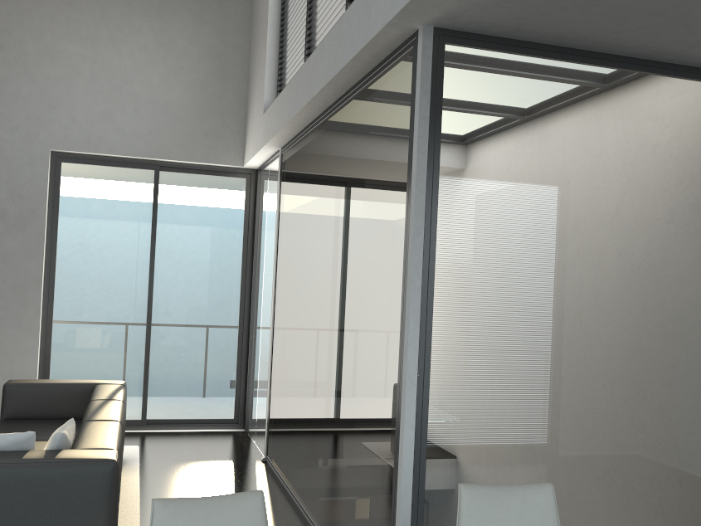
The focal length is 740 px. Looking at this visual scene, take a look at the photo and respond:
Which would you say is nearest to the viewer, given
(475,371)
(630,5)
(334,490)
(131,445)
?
(630,5)

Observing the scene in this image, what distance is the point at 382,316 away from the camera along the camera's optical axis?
3.53 metres

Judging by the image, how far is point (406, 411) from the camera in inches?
125

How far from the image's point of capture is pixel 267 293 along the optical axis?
22.0 feet

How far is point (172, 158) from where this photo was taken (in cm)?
734

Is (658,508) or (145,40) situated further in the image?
(145,40)

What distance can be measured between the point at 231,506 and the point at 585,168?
7.50 ft

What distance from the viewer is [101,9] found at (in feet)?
23.5

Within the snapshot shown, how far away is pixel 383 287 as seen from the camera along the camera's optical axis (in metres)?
3.54

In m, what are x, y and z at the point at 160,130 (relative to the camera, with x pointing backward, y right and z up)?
(-7.31, -1.89, 1.31)

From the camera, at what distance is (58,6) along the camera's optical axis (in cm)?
706

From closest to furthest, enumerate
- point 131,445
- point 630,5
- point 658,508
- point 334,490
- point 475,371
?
point 630,5, point 475,371, point 658,508, point 334,490, point 131,445

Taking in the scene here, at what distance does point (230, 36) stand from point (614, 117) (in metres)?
5.01

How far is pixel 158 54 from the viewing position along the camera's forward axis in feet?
24.0

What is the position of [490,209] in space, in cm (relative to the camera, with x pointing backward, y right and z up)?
(-330, 63, 24)

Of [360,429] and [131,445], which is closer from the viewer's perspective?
[360,429]

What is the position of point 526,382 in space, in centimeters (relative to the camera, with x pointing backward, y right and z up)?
(-333, 80, -54)

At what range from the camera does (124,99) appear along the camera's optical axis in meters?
7.22

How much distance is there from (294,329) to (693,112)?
121 inches

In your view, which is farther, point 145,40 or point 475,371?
point 145,40

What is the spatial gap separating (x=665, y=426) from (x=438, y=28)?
7.09 ft

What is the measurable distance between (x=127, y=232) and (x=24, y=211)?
955 millimetres

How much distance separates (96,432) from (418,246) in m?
2.16
